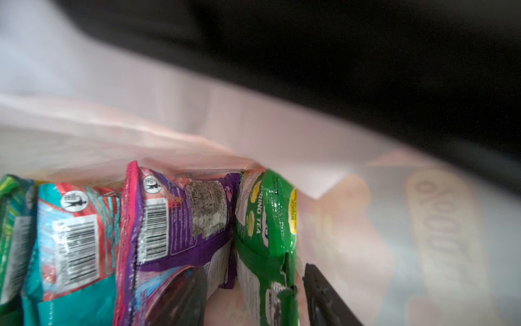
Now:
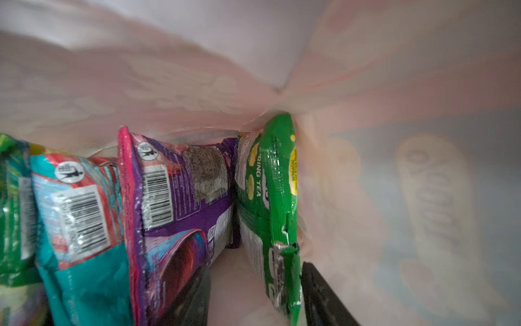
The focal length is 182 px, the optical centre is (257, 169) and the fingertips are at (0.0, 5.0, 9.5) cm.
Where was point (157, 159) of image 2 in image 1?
[160, 193]
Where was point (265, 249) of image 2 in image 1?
[262, 290]
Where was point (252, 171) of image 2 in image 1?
[253, 207]
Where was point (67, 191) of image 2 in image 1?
[68, 219]
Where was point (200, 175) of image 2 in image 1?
[199, 210]
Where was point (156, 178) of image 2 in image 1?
[156, 210]
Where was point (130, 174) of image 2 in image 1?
[133, 205]
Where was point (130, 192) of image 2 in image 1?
[129, 224]
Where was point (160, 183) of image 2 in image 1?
[159, 216]
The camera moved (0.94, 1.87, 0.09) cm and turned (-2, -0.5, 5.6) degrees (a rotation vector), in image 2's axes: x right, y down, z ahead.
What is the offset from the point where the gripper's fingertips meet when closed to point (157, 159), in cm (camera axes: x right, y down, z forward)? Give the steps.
In image 1: (160, 193)
Lens distortion: small, but non-square pixels can throw off triangulation
Estimated depth ≈ 10.9 cm
Right of the camera = (x - centre x) × depth / focal length = (157 - 257) × 10.9 / 182 = -6.0 cm
Down from the camera = (y - centre y) × depth / focal length = (159 - 169) × 10.9 / 182 = -0.6 cm
Offset = (right, down, depth) - fingertips = (-6.0, -0.6, 10.9) - (0.0, 5.0, 9.5) = (-6.0, -5.6, 1.4) cm
Between the fingers? no
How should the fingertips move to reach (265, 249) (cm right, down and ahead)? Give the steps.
In image 1: (262, 290)
Lens distortion: small
Corrected for the turn = (262, 290) rotated by (2, 0.5, -5.6) degrees = (275, 280)
Disparity in y = 280 - 249 = 31 px
Pixels from centre = 280 - 169 = 111 px
Depth = (focal length × move down - pixels from centre × move ahead) / disparity = (182 × 1.87 - 111 × 0.09) / 31 = (340.34 - 9.99) / 31 = 330.35 / 31 = 10.7 cm
Right of the camera ≈ 0.5 cm
Down from the camera ≈ 4.3 cm
Offset = (right, down, depth) - fingertips = (0.5, 4.3, 10.7) - (0.0, 5.0, 9.5) = (0.5, -0.7, 1.2) cm
Between the fingers? maybe
